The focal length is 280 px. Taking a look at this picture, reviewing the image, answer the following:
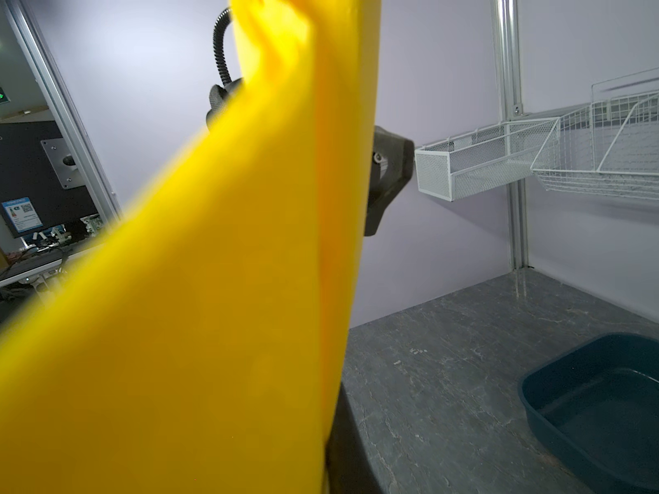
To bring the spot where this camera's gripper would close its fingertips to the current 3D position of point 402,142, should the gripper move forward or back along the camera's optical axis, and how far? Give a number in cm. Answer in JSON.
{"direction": "forward", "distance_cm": 2.0}

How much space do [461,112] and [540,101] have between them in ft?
0.548

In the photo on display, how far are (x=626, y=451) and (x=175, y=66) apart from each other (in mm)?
984

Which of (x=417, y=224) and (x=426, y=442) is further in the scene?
(x=417, y=224)

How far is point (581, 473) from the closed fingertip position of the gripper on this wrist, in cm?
47.6

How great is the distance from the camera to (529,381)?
1.483 feet

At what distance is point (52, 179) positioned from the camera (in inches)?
25.32

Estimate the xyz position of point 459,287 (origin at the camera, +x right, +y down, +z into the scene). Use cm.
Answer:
(38.7, 11.4, 85.9)

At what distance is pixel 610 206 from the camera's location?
2.023 ft

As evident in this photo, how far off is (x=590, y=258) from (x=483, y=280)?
24.8cm

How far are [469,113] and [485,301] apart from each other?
46.1cm

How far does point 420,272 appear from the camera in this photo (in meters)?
0.819

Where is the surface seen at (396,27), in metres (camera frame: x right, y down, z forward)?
(0.155, -0.486, 0.647)

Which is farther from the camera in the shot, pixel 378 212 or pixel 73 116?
pixel 73 116

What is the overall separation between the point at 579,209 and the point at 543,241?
0.434 feet

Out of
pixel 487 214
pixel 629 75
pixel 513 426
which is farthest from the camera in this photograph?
pixel 487 214

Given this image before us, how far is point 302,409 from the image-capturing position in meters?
0.056

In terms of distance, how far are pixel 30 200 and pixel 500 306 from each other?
1153 millimetres

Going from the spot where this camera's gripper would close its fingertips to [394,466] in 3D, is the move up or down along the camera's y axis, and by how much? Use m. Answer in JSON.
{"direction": "down", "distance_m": 0.270}

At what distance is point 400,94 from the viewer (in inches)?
27.14

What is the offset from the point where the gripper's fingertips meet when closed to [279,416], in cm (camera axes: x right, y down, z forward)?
(-0.4, -1.7, -4.1)

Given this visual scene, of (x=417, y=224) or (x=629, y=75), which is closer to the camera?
(x=629, y=75)

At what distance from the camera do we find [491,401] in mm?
502

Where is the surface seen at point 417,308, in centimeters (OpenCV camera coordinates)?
(24.1, 15.8, 79.0)

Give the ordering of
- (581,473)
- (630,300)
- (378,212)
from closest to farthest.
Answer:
(378,212) → (581,473) → (630,300)

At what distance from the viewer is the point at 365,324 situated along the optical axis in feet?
2.557

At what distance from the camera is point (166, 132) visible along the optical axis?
2.017 feet
